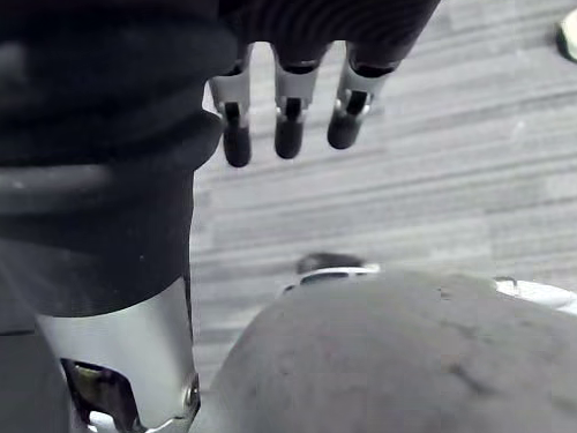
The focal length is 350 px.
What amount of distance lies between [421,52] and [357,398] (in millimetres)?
639

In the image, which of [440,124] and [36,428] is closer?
[36,428]

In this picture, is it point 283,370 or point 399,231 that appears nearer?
point 283,370

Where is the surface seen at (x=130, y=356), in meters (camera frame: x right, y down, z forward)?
(-0.030, 0.027, 0.067)

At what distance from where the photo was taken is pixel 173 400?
0.08m

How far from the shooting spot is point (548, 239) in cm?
52.2

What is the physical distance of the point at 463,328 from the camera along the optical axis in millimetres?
90

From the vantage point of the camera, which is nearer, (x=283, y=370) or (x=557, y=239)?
(x=283, y=370)

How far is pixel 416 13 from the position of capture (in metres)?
0.08

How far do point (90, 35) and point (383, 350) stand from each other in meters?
0.09

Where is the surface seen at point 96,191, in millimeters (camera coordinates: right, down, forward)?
(-27, -4, 49)

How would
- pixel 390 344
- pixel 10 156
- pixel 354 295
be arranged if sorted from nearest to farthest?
pixel 10 156 < pixel 390 344 < pixel 354 295

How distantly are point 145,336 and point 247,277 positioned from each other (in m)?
0.55

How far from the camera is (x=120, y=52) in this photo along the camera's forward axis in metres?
0.04

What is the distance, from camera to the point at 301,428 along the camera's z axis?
80 millimetres

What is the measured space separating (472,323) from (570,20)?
0.66 metres

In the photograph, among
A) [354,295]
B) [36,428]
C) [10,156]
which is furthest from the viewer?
[36,428]

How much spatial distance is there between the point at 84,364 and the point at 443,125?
2.010 feet

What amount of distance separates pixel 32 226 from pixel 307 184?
22.21 inches

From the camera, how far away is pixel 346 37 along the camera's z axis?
88 millimetres

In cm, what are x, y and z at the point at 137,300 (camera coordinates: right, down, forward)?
(-2.8, 1.6, 6.5)

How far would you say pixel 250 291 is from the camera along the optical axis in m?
0.60

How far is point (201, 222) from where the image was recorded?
63.7cm
